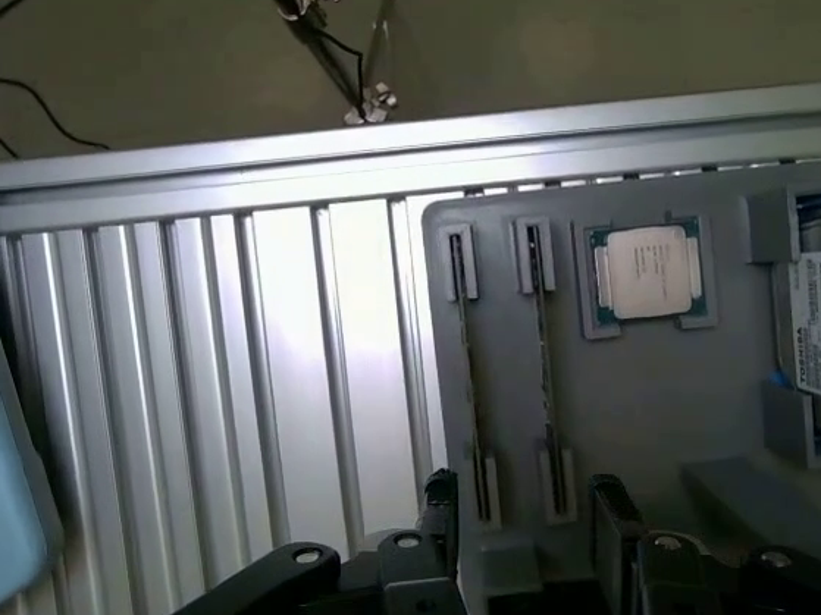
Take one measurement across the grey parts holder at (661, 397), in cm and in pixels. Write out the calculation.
Actual size ≈ 16.7 cm
Edge pixels: (443, 405), (774, 370)
Size in pixels = √((774 - 443)² + (405 - 370)²) = 333 px
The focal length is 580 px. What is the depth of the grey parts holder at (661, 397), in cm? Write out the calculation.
Depth = focal length · actual size / size in pixels = 580 · 16.7 / 333 = 29.1 cm
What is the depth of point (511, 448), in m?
0.287
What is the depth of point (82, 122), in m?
1.149
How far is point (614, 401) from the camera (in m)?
0.288
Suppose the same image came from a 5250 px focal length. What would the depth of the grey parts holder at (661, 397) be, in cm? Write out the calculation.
Depth = focal length · actual size / size in pixels = 5250 · 16.7 / 333 = 263.3 cm
